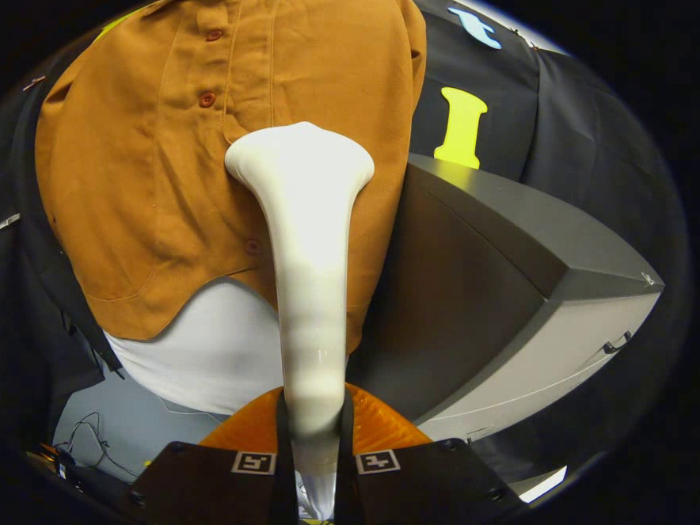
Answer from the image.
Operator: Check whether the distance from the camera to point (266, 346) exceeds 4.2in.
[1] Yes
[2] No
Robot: 1
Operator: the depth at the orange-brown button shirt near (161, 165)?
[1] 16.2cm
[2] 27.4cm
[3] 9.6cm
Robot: 1
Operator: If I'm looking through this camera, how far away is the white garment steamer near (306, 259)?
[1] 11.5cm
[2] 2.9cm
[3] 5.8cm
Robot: 1
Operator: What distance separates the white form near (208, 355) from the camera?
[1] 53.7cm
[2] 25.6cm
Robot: 2
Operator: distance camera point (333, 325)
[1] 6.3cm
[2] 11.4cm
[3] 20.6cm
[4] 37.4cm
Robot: 2
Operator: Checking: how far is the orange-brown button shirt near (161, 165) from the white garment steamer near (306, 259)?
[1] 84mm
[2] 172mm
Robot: 2
